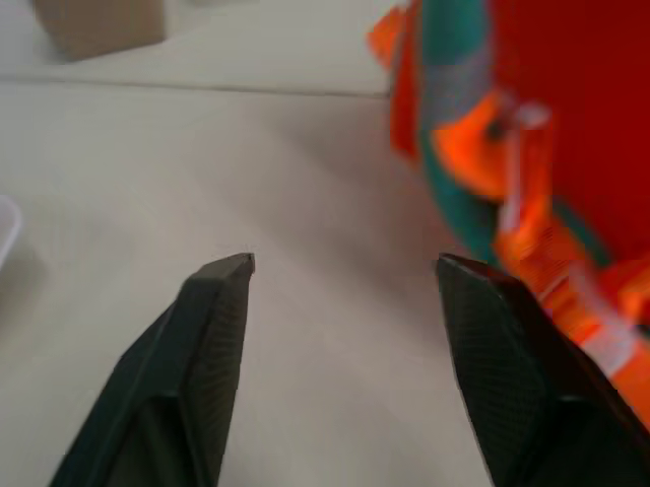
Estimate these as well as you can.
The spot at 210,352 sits 7 centimetres from the camera.
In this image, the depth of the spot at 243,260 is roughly 9 centimetres.
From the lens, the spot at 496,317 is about 7 centimetres away.
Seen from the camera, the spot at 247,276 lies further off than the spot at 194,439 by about 3 centimetres.
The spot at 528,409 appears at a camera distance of 6 centimetres.
